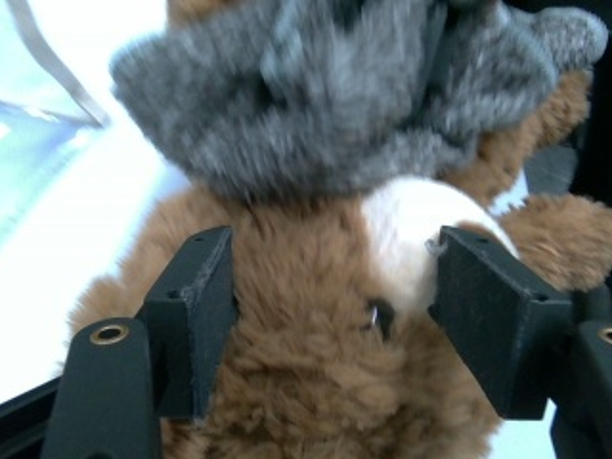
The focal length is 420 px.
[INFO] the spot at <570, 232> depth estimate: 163 mm
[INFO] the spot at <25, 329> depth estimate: 197 mm
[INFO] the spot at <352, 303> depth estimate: 89 mm
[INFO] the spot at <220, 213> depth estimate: 104 mm
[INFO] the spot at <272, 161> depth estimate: 111 mm
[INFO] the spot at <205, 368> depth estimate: 71 mm
